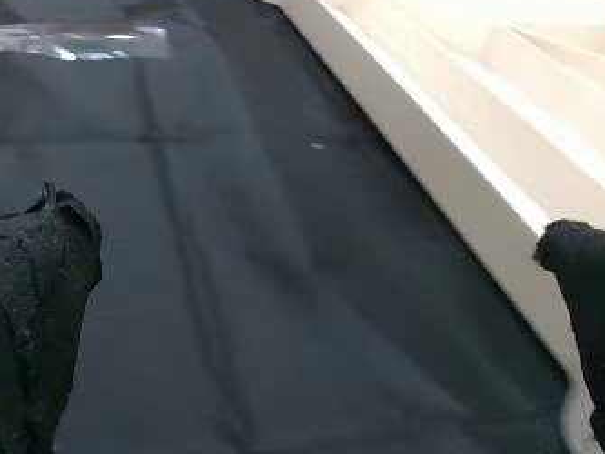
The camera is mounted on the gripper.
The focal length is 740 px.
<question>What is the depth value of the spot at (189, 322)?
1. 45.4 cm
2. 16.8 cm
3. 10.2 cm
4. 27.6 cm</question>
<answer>4.</answer>
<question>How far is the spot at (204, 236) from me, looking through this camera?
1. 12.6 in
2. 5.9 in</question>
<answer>1.</answer>
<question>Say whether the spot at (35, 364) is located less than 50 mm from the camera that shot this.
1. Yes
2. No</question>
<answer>2.</answer>
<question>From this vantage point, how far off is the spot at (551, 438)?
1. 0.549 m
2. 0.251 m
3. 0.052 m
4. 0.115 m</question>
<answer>2.</answer>
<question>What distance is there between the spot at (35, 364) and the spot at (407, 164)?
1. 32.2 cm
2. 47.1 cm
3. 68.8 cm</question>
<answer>1.</answer>
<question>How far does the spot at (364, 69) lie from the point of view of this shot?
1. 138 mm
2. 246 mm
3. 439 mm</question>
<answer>3.</answer>
